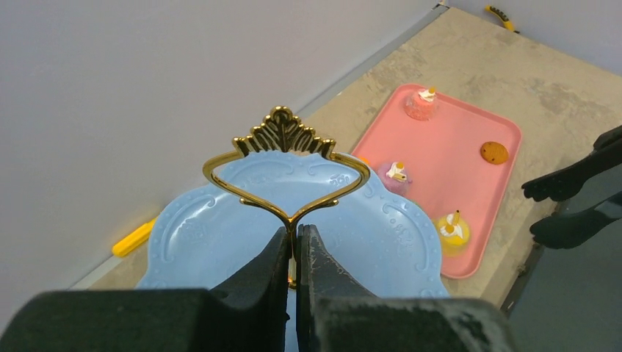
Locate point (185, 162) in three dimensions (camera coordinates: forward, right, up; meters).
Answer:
(0.450, -0.178, 0.020)

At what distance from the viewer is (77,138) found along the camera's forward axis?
32.3cm

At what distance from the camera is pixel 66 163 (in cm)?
32.8

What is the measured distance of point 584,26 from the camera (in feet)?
2.010

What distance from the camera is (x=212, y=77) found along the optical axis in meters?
0.402

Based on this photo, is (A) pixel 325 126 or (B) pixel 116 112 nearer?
(B) pixel 116 112

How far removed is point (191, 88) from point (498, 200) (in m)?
0.448

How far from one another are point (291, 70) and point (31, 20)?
0.322 metres

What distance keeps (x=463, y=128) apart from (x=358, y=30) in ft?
0.846

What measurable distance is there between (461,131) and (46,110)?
0.546 meters

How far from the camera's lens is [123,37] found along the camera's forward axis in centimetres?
30.0

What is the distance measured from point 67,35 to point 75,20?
1.5 cm

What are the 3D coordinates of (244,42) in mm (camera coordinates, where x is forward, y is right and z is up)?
(408, -85, 171)

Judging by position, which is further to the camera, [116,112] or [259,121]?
[259,121]

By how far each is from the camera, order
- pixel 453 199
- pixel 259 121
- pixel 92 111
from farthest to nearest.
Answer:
pixel 259 121
pixel 453 199
pixel 92 111

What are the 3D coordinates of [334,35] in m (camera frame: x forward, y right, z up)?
(0.533, 0.040, 0.237)

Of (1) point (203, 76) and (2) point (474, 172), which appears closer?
(1) point (203, 76)

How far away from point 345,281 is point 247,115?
0.438 m

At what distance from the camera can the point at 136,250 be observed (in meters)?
0.427

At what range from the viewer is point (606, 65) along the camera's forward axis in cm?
62.2

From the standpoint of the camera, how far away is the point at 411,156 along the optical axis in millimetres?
498

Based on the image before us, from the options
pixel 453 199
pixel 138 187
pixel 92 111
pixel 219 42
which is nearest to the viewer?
pixel 92 111

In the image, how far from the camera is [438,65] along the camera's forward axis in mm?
622
